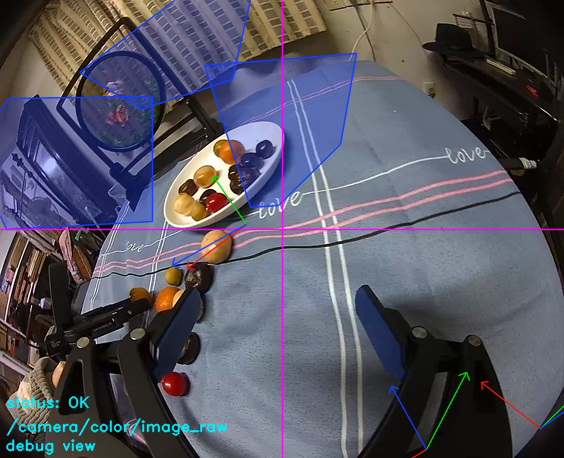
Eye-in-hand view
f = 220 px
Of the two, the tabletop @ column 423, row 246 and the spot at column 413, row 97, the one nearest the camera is the tabletop @ column 423, row 246.
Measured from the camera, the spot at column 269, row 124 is 36.3 cm away.
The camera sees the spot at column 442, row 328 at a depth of 11.6 cm.
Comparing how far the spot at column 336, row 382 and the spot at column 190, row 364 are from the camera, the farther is the spot at column 190, row 364.
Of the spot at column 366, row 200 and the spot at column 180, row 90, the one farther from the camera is the spot at column 180, row 90.
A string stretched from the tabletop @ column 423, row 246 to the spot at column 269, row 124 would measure 32.5 cm.
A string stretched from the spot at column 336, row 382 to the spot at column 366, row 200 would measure 17.6 cm.
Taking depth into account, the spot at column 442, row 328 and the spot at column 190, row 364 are 25.7 cm apart.
